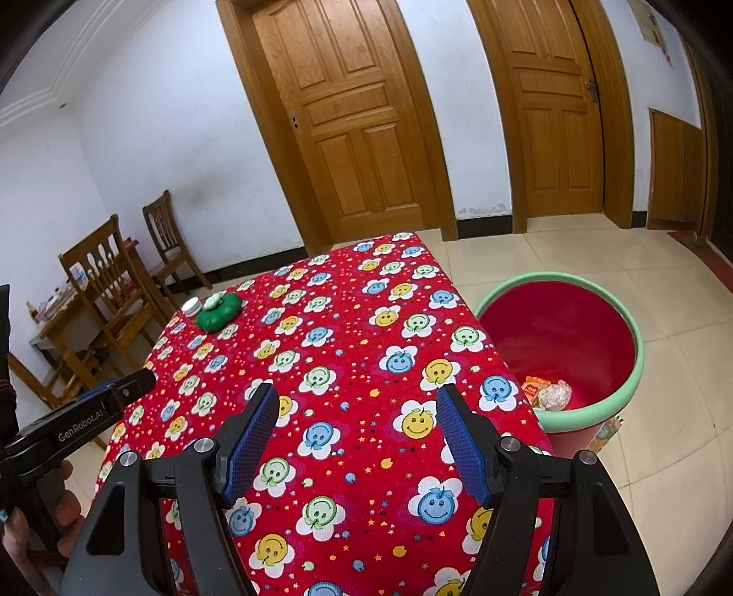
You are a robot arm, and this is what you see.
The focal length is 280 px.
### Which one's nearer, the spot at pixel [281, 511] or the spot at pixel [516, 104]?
The spot at pixel [281, 511]

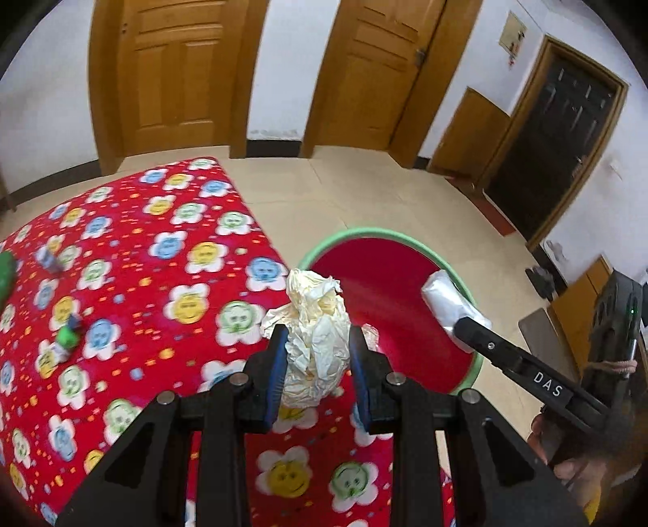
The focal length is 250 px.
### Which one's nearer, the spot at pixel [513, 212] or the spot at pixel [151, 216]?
The spot at pixel [151, 216]

